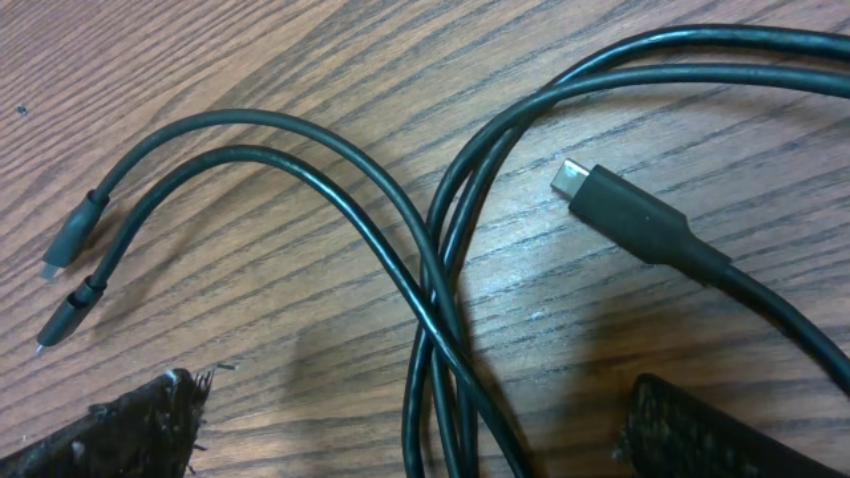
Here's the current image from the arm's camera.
**How far away along the pointing direction is the small plug @ x=75, y=307 from the gripper fingertips, in cm? Just the number.**
5.0

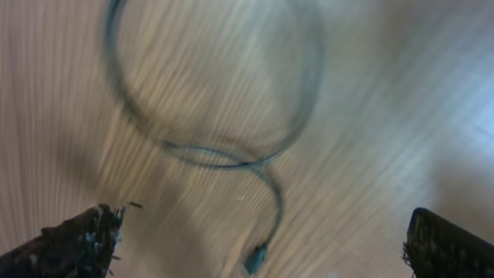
**How far away along the pointing direction is the small plug from the gripper fingertips, in cm? Just the number.**
14.5

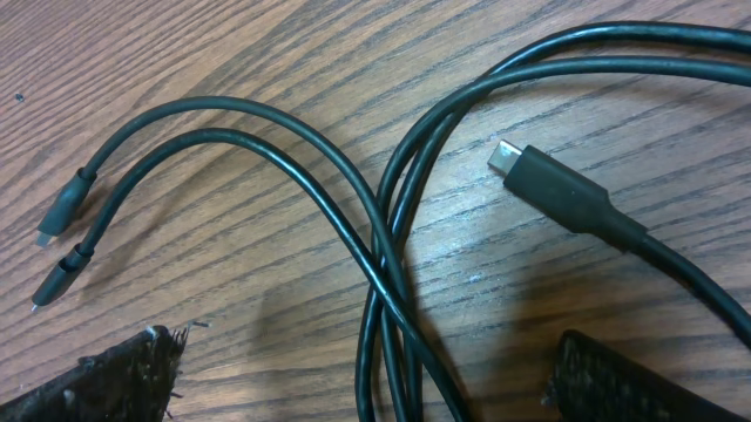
**How far away along the pointing direction is the small plug @ x=61, y=212 from the gripper fingertips, in cm? Just the number.**
6.3

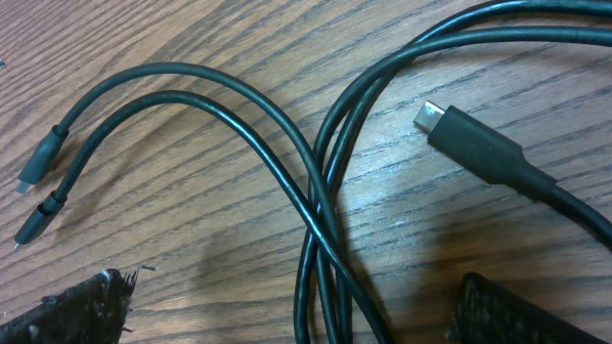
**How far away along the pointing direction is the small plug @ x=33, y=172 from the gripper fingertips, in cm? Just the number.**
6.4

